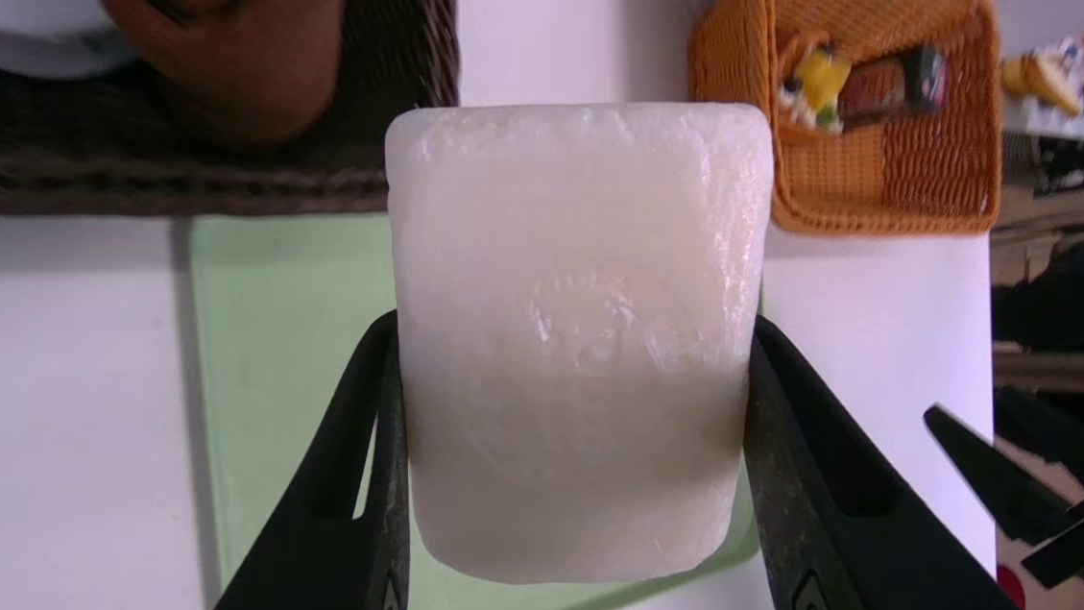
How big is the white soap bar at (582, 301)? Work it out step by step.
Physical size: about 7.8 cm
Edges: (578, 107), (589, 581)
Apparent size = sqrt((589 - 578)^2 + (581 - 107)^2) = 474 px
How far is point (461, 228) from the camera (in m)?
0.092
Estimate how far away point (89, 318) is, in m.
0.267
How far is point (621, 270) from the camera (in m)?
0.093
